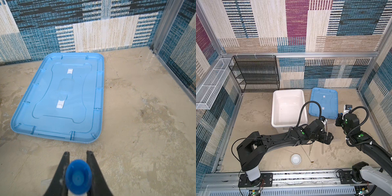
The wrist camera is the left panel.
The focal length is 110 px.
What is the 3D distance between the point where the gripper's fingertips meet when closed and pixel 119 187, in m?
0.18

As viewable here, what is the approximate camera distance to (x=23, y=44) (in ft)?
1.37

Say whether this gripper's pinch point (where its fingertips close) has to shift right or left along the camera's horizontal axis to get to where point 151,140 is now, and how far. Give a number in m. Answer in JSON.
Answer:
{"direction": "right", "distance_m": 0.137}

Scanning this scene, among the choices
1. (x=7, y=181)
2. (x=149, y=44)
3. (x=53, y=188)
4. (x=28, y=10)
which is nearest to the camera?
(x=53, y=188)

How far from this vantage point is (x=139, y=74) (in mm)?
411

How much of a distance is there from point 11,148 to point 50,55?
1.140ft

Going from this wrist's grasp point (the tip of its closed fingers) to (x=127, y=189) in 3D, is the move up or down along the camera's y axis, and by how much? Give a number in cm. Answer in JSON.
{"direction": "down", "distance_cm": 11.3}

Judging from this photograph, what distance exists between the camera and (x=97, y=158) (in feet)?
0.82

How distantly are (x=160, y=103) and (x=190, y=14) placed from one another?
0.29 m

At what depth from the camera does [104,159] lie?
0.821ft

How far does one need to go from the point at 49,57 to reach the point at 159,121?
43.2 cm

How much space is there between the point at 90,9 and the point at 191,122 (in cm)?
44.1

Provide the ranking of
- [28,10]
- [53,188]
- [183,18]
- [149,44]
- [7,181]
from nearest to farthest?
[53,188], [7,181], [28,10], [183,18], [149,44]

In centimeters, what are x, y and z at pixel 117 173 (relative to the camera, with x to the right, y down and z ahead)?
(3.7, 14.4, 23.9)

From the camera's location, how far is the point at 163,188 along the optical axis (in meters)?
0.23

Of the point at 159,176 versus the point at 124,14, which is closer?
the point at 159,176

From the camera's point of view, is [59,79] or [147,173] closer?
[147,173]

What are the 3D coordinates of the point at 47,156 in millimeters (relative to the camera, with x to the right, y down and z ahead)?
(-119, 128, 241)

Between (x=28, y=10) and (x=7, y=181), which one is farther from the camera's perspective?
(x=28, y=10)

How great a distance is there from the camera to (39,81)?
363mm

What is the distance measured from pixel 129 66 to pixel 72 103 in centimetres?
25.1

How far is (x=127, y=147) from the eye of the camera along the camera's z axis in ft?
0.88

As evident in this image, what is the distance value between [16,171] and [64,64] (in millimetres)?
348

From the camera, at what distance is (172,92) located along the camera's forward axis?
0.37 m

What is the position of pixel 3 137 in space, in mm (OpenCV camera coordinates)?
(-250, 99, 255)

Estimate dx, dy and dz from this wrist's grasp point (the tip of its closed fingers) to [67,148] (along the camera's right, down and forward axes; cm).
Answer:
(-5.6, 6.3, 16.3)

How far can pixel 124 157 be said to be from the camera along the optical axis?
25.7cm
